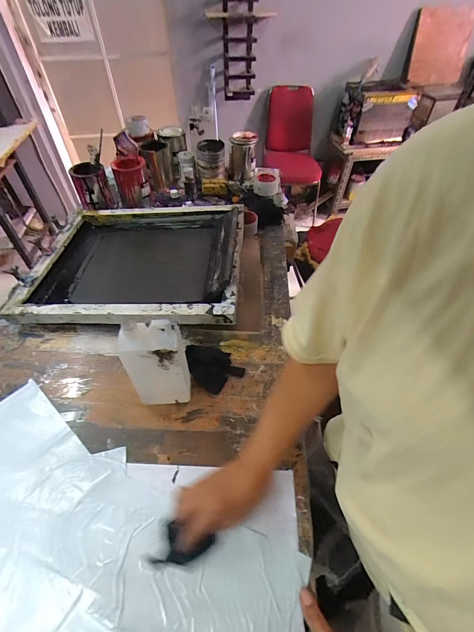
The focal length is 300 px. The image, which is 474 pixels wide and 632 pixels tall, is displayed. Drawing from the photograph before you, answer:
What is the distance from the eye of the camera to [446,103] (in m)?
2.094

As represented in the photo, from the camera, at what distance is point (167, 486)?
50.8cm

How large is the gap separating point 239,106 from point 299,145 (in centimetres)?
59.1

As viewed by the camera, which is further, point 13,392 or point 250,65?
point 250,65

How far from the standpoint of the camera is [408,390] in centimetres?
23.0

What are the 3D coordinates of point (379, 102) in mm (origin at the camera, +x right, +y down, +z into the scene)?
(979, -1461, 2048)

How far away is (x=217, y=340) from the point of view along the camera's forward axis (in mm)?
712

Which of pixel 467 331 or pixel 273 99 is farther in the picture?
pixel 273 99

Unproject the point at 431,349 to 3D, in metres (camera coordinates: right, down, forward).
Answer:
(0.139, 0.024, 0.213)

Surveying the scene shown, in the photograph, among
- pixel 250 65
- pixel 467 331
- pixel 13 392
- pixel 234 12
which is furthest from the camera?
pixel 250 65

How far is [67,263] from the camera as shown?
2.885ft

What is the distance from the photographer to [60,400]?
24.16 inches

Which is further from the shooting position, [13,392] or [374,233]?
[13,392]

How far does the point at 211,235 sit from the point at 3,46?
79.77 inches

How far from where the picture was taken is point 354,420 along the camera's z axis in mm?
314

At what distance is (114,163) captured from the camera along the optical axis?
93.9cm

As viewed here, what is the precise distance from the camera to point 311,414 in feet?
1.397

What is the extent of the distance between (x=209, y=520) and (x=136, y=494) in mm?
153

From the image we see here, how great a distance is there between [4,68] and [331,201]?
96.52 inches

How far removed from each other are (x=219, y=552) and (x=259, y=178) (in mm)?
1197

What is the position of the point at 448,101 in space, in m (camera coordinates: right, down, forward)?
(1.489, -1.514, 2.107)

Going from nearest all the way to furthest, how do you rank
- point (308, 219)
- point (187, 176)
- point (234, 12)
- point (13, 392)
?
point (13, 392) < point (187, 176) < point (234, 12) < point (308, 219)

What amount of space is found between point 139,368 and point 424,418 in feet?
1.354
